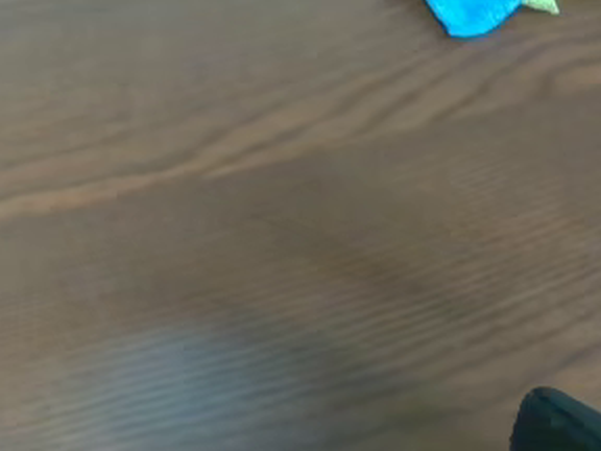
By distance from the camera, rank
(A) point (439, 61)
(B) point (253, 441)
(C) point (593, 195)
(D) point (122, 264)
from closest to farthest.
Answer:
(B) point (253, 441)
(D) point (122, 264)
(C) point (593, 195)
(A) point (439, 61)

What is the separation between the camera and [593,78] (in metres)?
0.45

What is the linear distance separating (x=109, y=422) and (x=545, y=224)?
24.1 centimetres

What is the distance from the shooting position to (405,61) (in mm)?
456

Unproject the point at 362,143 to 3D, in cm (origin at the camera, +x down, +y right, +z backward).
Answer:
(-4.9, 3.4, -41.0)

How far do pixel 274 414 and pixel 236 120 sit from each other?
189 millimetres

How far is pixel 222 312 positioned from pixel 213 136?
123 millimetres

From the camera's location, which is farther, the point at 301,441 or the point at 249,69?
the point at 249,69

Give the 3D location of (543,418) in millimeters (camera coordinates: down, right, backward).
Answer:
(24, 30, -93)

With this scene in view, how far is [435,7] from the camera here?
47.5 centimetres

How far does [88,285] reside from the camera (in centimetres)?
34.1

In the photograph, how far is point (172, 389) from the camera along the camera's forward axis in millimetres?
310

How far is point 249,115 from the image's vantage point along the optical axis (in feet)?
1.39

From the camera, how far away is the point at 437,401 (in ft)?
1.03

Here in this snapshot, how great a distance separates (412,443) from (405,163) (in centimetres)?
16.1

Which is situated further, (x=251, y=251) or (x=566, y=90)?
(x=566, y=90)

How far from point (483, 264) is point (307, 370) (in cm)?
10.6

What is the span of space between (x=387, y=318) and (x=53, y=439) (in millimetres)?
165

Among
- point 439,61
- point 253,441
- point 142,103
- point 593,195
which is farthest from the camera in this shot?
point 439,61

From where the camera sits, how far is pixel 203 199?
1.243 ft

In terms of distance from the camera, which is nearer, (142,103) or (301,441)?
(301,441)

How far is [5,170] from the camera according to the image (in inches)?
15.23

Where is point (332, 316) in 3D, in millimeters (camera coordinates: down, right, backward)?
(43, 14, -338)
